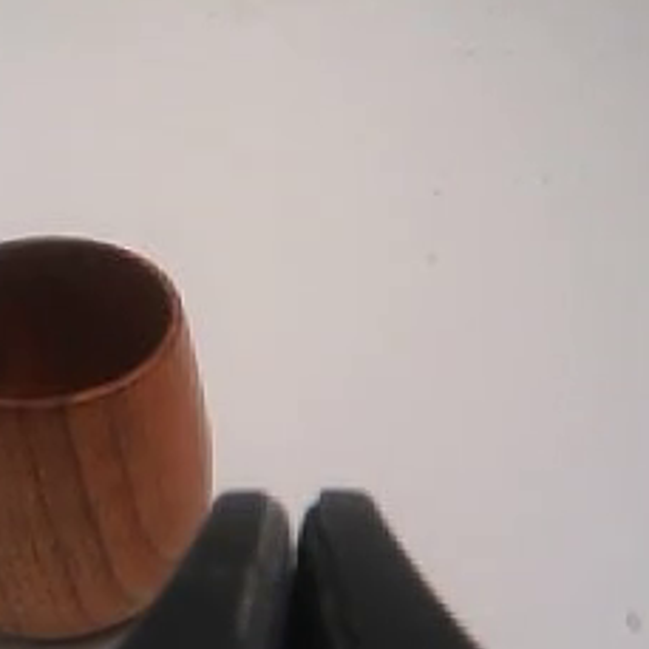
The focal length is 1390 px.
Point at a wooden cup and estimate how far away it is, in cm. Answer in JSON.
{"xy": [43, 409], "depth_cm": 30.0}
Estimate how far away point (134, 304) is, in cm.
35.2
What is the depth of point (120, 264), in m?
0.352
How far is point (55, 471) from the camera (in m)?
0.308
